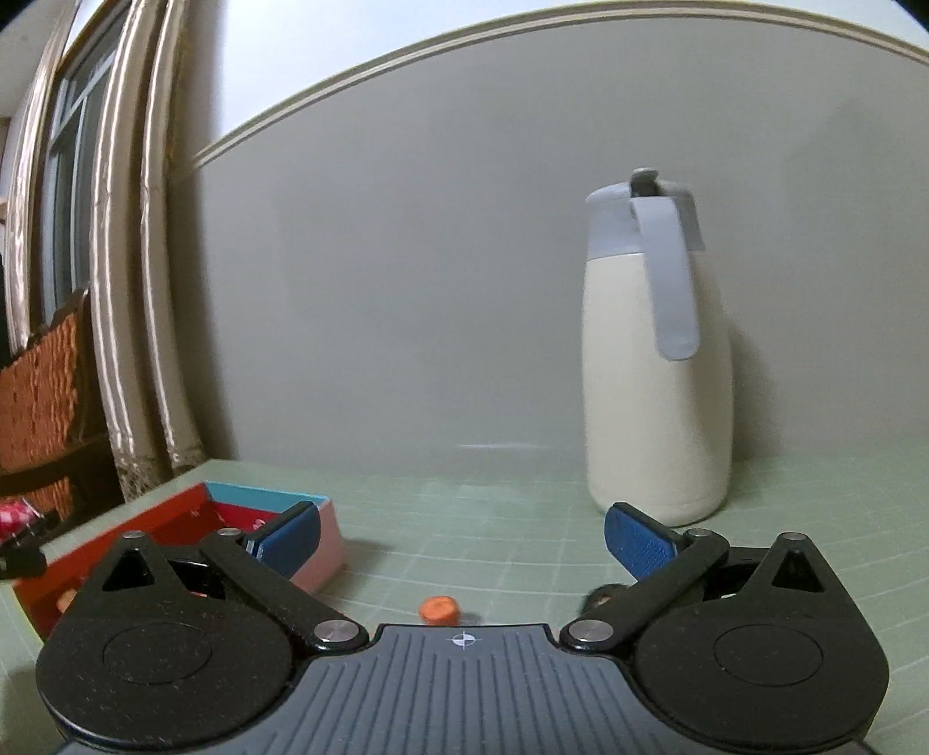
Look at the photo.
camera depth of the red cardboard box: 34.4 cm
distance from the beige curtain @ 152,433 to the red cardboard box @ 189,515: 37.3 cm
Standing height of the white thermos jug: 25.1 cm
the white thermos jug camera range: 27.8 cm
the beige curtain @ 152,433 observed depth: 60.2 cm
